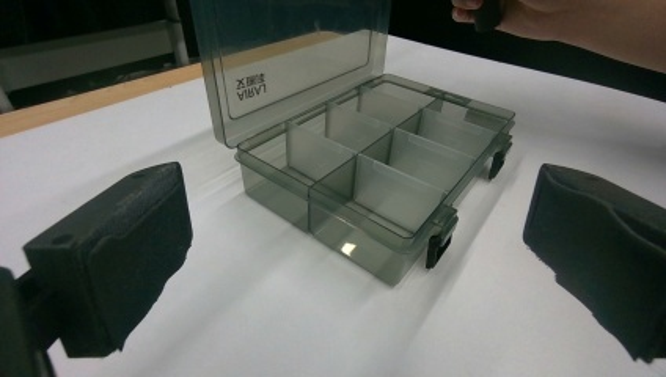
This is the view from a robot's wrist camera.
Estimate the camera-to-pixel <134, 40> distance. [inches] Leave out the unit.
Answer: 61.3
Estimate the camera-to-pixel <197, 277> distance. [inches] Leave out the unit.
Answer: 7.6
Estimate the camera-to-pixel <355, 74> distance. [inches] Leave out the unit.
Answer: 12.3
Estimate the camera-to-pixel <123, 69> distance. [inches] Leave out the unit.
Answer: 64.3
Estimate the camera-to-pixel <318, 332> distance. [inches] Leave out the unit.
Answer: 6.7
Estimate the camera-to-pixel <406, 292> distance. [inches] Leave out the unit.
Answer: 7.5
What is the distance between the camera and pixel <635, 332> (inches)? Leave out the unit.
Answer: 2.5
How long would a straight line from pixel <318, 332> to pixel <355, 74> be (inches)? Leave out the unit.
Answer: 9.0
